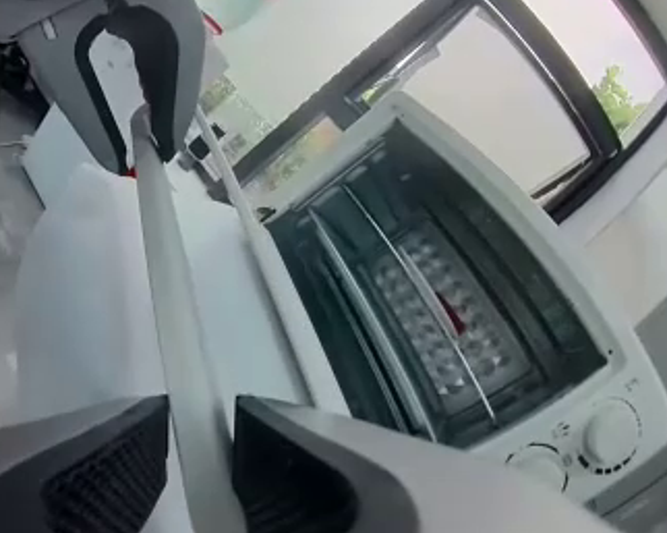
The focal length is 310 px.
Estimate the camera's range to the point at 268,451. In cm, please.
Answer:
7.9 cm.
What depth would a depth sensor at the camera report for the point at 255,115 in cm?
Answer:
125.8 cm.
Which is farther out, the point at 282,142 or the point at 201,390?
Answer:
The point at 282,142.
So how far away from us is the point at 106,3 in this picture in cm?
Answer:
9.7 cm.
